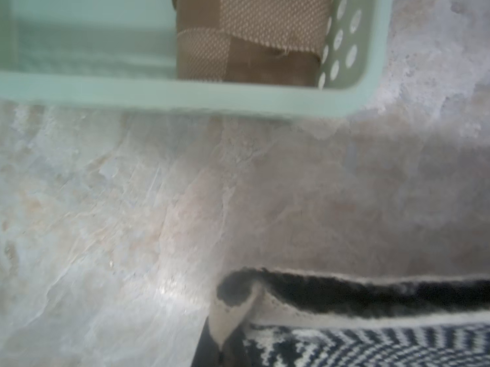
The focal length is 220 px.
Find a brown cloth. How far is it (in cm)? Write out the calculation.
Pixel: (250, 34)
Opposite edges: (177, 37), (325, 37)
Apparent size = 325 − 177 = 148 px
True size ≈ 8.7 cm
Distance from the camera = focal length × true size ÷ apparent size = 220 × 8.7 ÷ 148 = 12.9 cm
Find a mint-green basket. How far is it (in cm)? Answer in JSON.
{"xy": [79, 47], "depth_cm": 18.0}
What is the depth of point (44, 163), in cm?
19.2
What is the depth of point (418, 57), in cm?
16.7
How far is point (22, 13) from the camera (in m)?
0.179
